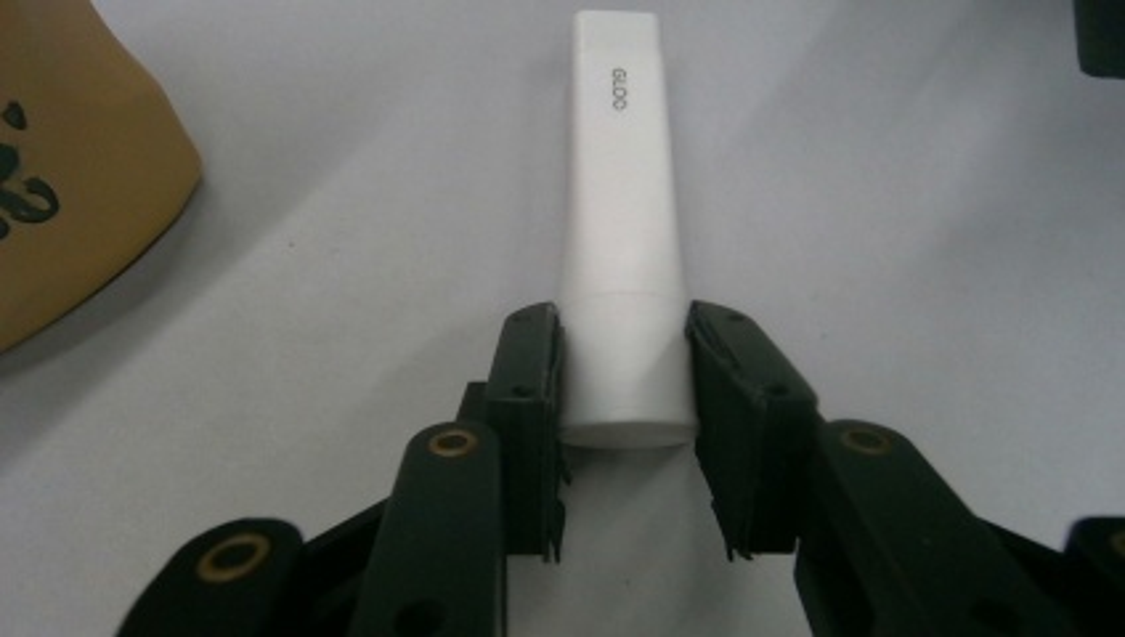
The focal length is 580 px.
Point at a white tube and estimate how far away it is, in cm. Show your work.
Location: (619, 240)
Edges: (568, 231), (677, 227)
Size in pixels = √((677 − 568)² + (231 − 227)²) = 109 px
Real size ≈ 1.8 cm
Depth = focal length × real size / size in pixels = 580 × 1.8 / 109 = 9.6 cm
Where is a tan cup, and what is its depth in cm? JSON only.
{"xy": [67, 171], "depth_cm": 9.3}
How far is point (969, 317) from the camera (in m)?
0.119
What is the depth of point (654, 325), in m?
0.084
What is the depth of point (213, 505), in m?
0.103
